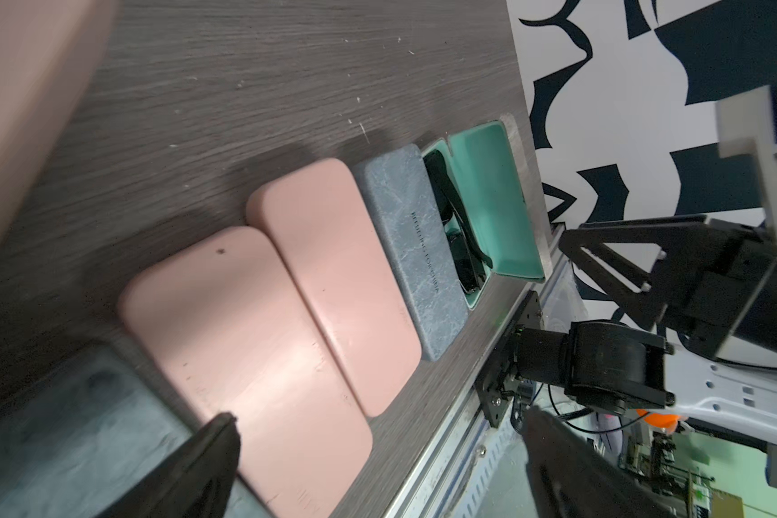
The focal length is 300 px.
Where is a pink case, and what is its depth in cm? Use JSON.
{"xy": [214, 311], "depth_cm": 13.8}
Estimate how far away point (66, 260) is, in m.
0.128
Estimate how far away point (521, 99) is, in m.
0.484
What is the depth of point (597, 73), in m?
0.481
